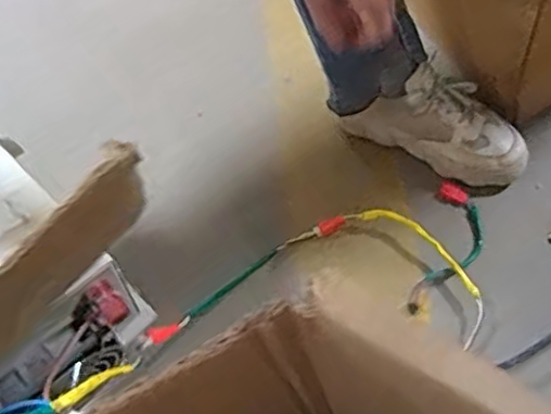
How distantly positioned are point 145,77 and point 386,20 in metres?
0.655

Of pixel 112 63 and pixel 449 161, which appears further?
pixel 112 63

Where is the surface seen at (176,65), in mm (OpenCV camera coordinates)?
(-146, -213, 1027)

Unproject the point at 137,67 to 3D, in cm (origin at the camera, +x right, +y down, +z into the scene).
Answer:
(-20.4, -20.9, 103.3)

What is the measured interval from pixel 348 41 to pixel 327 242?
341mm

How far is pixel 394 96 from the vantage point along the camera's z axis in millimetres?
713

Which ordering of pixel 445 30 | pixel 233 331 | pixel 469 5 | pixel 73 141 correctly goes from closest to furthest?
1. pixel 233 331
2. pixel 469 5
3. pixel 445 30
4. pixel 73 141

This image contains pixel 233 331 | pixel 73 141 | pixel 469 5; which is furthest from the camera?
pixel 73 141

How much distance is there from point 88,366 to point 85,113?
2.003 feet

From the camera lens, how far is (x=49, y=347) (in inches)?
18.29

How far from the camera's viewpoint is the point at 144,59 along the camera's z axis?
1.033 m

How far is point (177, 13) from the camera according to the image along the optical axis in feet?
3.366

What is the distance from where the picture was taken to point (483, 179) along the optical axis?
28.69 inches

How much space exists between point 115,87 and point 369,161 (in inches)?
17.22

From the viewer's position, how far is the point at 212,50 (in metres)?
1.013

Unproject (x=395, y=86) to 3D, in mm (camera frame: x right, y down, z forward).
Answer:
(130, -131, 707)

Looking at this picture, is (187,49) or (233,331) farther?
(187,49)

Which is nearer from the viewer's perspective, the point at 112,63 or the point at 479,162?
the point at 479,162

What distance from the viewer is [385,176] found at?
0.797 m

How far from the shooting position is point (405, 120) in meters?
0.732

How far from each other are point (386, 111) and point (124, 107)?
456 millimetres

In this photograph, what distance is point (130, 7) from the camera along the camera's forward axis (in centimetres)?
104.2

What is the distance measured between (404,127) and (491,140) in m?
0.101
